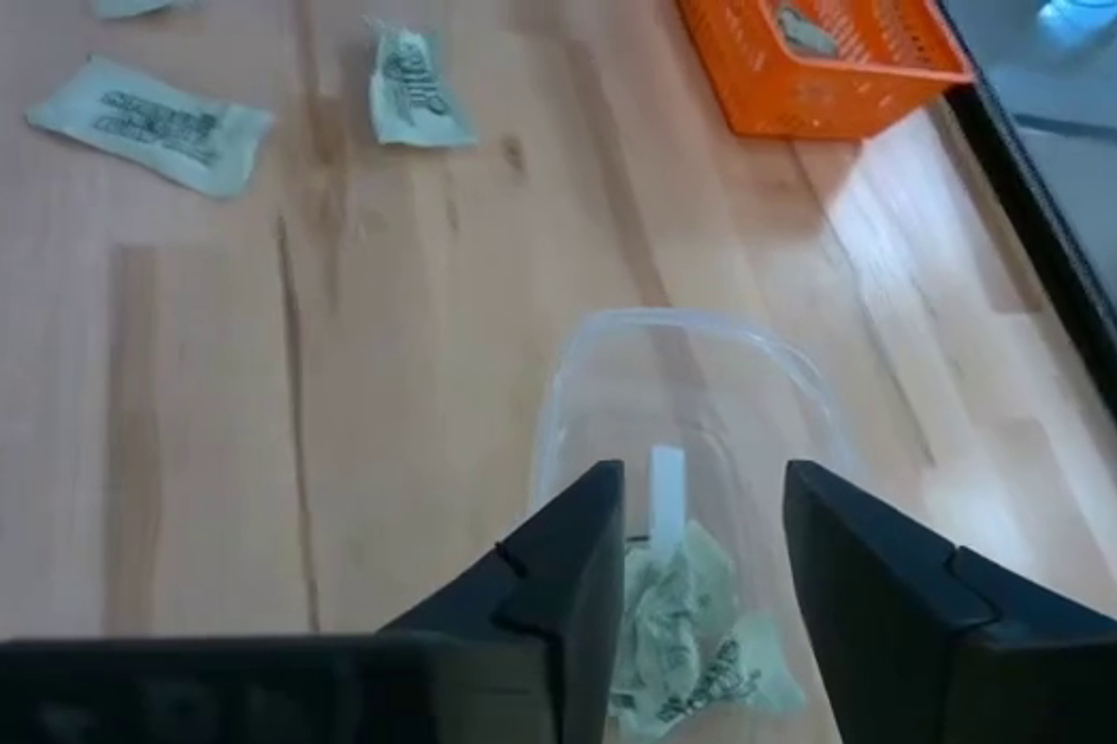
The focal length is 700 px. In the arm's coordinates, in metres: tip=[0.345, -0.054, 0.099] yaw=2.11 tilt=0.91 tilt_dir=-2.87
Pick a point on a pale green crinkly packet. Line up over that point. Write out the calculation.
Pale green crinkly packet: at (186, 135)
Going straight down, the gripper lands at: (566, 619)
Error right in the image: about -0.135 m
Error up in the image: about 0.136 m
Image right, in the arm's axes = (cos(yaw), sin(yaw)) = (cos(2.11), sin(2.11)) = (-0.513, 0.858)
Image up, in the arm's axes = (-sin(yaw), cos(yaw)) = (-0.858, -0.513)
Move = error right * image right + error up * image up = -0.135 * (-0.513, 0.858) + 0.136 * (-0.858, -0.513) = (-0.047, -0.186) m
New position = tip + move = (0.345, -0.054) + (-0.047, -0.186) = (0.298, -0.240) m
Distance to move = sqrt((-0.047)^2 + (-0.186)^2) = 0.192 m
Lined up before the move (within 0.02 m)? 0.192 >= 0.02, so no
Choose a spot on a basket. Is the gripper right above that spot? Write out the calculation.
Basket: at (794, 96)
Going straight down, the gripper lands at: (566, 619)
Error right in the image: about 0.078 m
Error up in the image: about 0.216 m
Image right, in the arm's axes = (cos(yaw), sin(yaw)) = (cos(2.11), sin(2.11)) = (-0.513, 0.858)
Image up, in the arm's axes = (-sin(yaw), cos(yaw)) = (-0.858, -0.513)
Move = error right * image right + error up * image up = 0.078 * (-0.513, 0.858) + 0.216 * (-0.858, -0.513) = (-0.225, -0.044) m
New position = tip + move = (0.345, -0.054) + (-0.225, -0.044) = (0.120, -0.098) m
Distance to move = sqrt((-0.225)^2 + (-0.044)^2) = 0.229 m
Lined up (within 0.02 m)? 0.229 >= 0.02, so no
